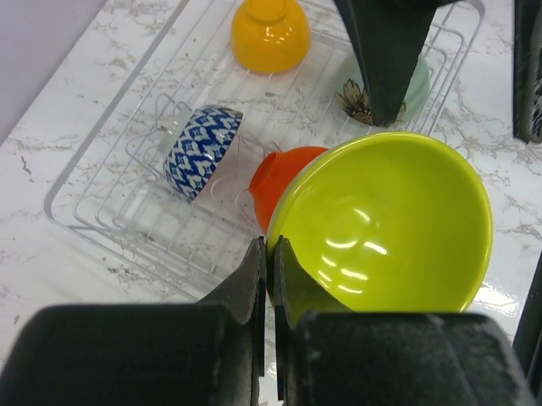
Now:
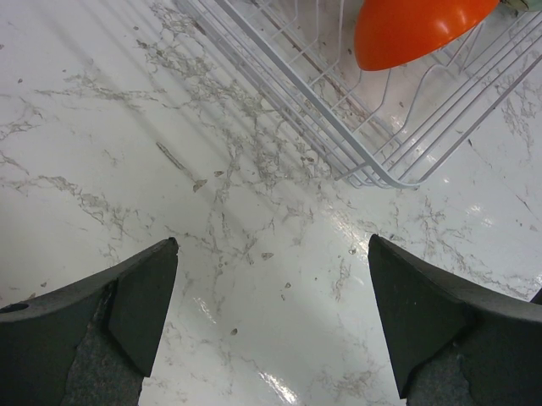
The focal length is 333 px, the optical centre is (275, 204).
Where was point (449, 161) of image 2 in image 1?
hidden
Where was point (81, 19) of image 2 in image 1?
[65, 269]
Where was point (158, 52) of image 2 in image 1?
[126, 271]
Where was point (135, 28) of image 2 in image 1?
[104, 259]
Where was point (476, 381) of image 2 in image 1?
on the gripper
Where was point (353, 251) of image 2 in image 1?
hidden
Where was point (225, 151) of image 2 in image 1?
hidden
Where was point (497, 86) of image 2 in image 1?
hidden
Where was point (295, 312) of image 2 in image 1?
out of view
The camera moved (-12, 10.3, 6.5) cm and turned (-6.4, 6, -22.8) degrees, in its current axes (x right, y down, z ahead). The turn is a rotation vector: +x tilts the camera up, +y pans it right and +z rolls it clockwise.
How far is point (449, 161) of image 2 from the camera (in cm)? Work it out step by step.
Same point in image 1: hidden, so can't triangulate
Depth by eye ≈ 34.5 cm
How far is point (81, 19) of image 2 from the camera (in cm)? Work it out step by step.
Same point in image 1: (65, 269)
Lens distortion: small
Without the rotation = (65, 269) rotated by (6.4, -6, 22.8) degrees = (11, 136)
Parallax in y = 136 - 19 = 117 px
Pixels from centre = 136 - 204 = -68 px
Depth = (focal length × move down - pixels from centre × move ahead) / parallax = (333 × 10.3 - (-68) × 6.5) / 117 = (3429.9 - (-442)) / 117 = 3871.9 / 117 = 33.1 cm
